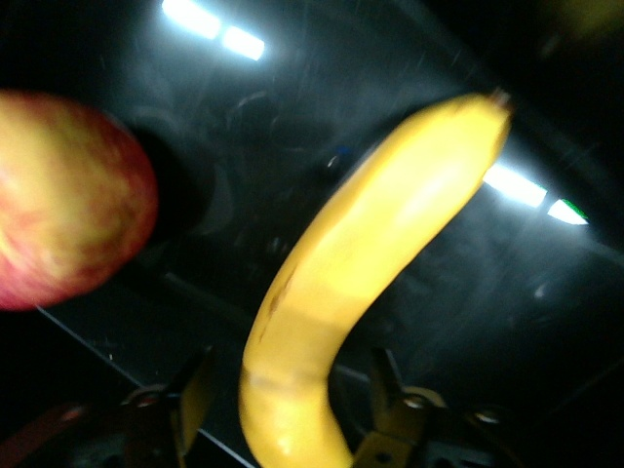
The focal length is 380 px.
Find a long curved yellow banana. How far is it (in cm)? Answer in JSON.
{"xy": [351, 293], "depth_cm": 12.8}
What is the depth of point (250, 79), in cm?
15.2
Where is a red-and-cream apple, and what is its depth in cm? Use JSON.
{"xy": [62, 200], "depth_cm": 11.4}
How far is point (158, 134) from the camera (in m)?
0.162
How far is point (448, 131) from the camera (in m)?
0.114
